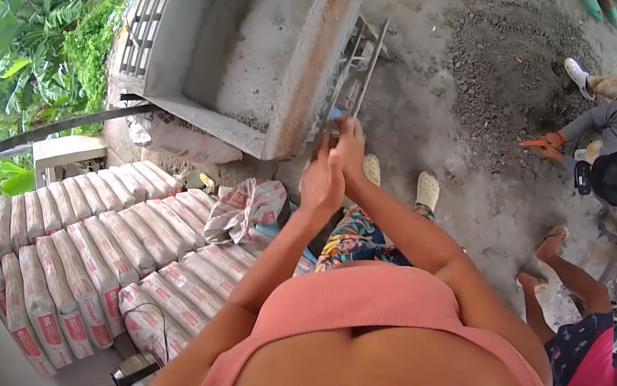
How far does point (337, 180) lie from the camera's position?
1.269 feet

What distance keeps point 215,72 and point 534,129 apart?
4.131ft

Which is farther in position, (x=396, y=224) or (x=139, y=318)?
(x=139, y=318)

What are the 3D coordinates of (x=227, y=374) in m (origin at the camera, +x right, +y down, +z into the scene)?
(-0.073, 0.161, 0.185)

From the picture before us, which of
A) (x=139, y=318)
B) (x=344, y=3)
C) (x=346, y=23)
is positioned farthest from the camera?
(x=139, y=318)

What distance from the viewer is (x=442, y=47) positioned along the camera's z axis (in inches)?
39.01

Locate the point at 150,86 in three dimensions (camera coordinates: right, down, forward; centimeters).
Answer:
(-42.2, -28.6, 56.8)

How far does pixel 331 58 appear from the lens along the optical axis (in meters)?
0.445

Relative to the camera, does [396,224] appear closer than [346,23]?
Yes

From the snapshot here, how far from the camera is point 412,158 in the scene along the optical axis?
117.8 cm

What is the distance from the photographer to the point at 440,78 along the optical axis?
3.417 feet

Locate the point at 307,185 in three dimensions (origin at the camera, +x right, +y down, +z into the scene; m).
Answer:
(-0.002, -0.012, 0.432)

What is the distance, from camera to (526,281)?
0.914 meters

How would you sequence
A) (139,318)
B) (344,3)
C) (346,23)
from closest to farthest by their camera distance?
1. (344,3)
2. (346,23)
3. (139,318)

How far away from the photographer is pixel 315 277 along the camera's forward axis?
1.033 ft

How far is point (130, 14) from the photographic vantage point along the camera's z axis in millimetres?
789

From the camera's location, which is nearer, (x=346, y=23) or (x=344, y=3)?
(x=344, y=3)

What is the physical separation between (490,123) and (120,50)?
1733mm

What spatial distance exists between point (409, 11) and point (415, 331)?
1.347m

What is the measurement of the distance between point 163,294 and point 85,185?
3.399 ft

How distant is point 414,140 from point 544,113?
65.9 cm

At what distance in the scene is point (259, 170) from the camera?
1566 millimetres

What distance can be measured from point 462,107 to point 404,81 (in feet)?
1.021
